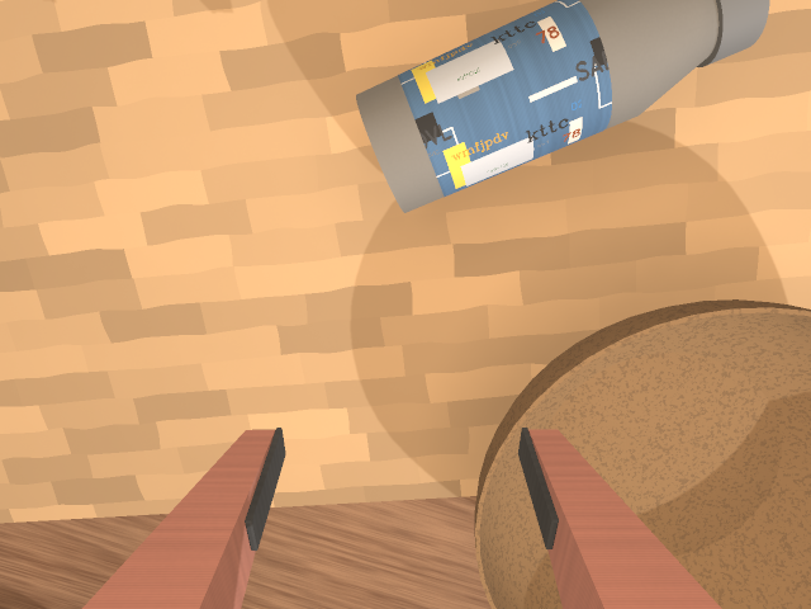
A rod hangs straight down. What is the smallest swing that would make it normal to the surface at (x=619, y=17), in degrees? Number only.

19

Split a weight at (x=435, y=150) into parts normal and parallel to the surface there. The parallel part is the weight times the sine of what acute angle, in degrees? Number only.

18

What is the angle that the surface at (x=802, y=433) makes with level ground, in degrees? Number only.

33

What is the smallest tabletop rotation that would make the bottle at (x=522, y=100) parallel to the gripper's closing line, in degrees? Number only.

23

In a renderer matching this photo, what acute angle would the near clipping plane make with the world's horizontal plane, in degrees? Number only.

16

